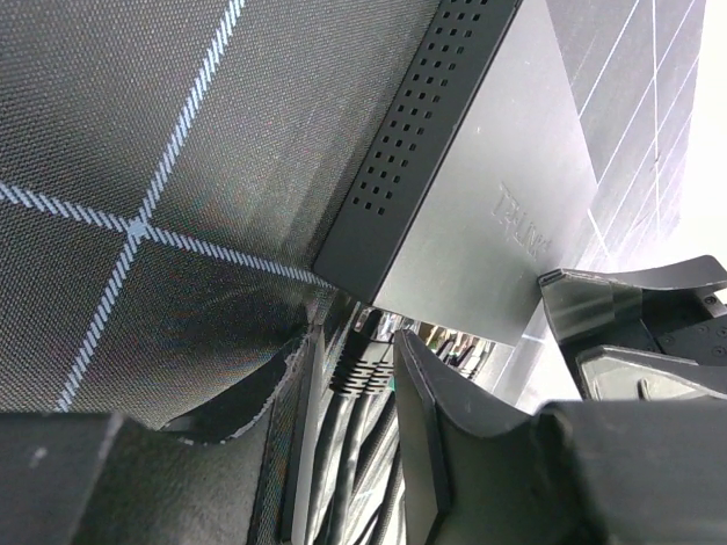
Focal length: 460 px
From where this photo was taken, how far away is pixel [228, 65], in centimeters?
9.5

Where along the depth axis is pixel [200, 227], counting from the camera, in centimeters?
10.5

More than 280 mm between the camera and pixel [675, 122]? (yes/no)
Yes.

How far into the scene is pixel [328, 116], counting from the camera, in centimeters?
12.0

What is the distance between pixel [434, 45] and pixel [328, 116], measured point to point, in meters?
0.040

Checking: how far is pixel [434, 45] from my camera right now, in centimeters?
13.2

